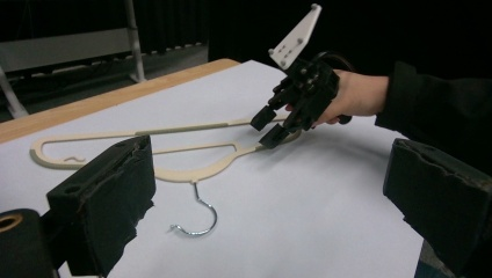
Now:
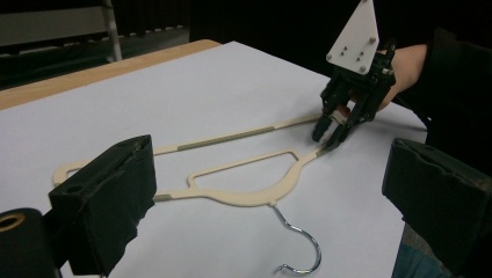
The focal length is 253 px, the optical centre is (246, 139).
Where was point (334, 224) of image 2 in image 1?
[351, 240]
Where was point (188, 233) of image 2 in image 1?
[212, 245]
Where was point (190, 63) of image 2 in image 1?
[211, 82]
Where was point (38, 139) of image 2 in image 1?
[77, 155]
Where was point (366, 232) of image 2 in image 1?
[383, 249]
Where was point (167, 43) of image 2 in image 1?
[186, 60]
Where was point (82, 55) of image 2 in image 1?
[108, 72]
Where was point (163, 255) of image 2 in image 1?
[189, 265]
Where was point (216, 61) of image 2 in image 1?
[235, 81]
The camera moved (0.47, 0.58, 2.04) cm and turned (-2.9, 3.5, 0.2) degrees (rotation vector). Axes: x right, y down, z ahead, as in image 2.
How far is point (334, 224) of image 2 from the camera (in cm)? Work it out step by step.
In image 1: (351, 240)
Lens distortion: small
With the camera's turn undone = (351, 240) rotated by (2.9, -3.5, -0.2) degrees = (332, 223)
Parallax in x = 332 - 334 = -2 px, too small to triangulate
Depth ≈ 27.6 cm
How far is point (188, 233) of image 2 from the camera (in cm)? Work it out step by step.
In image 1: (212, 245)
Lens distortion: small
With the camera's turn undone = (212, 245) rotated by (2.9, -3.5, -0.2) degrees = (197, 231)
Parallax in x = 197 - 188 = 9 px, too small to triangulate
Depth ≈ 24.4 cm
